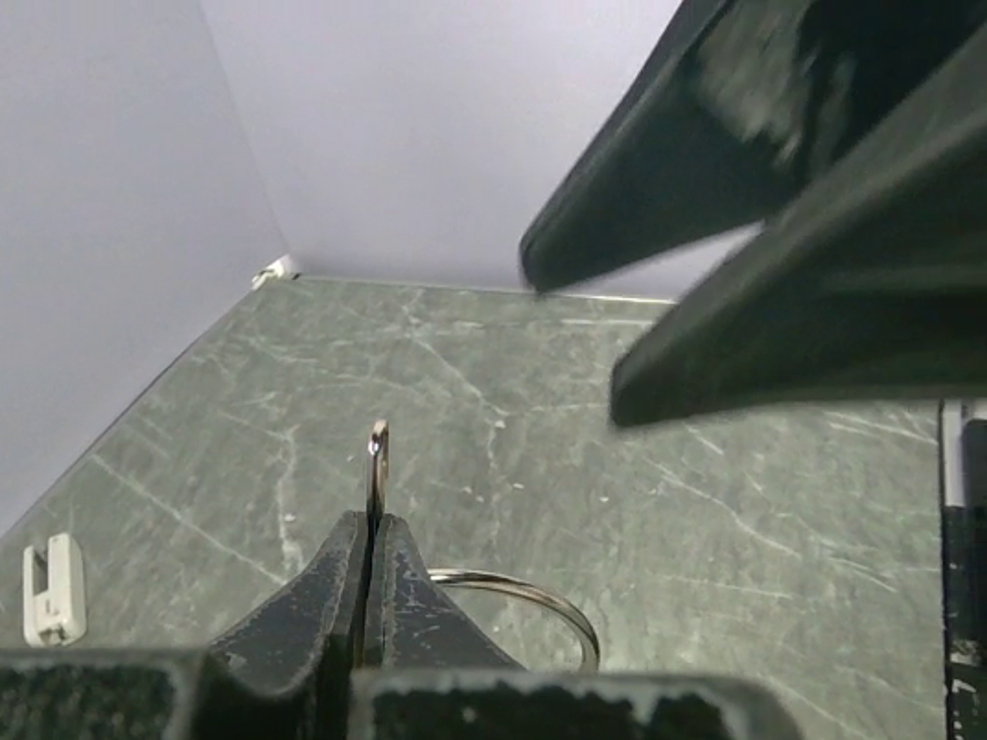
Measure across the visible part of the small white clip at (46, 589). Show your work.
Real size ≈ 4.5 cm
Opposite edges: (22, 591), (83, 588)
Apparent size = √((83 − 22)² + (591 − 588)²) = 61 px
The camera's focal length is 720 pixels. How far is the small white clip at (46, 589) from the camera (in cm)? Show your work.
Distance = focal length × real size / apparent size = 720 × 4.5 / 61 = 53.1 cm
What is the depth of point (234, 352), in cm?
79.8
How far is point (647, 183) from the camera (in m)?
0.147
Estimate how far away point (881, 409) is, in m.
0.542
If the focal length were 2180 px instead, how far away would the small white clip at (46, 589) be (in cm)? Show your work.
Distance = focal length × real size / apparent size = 2180 × 4.5 / 61 = 160.8 cm
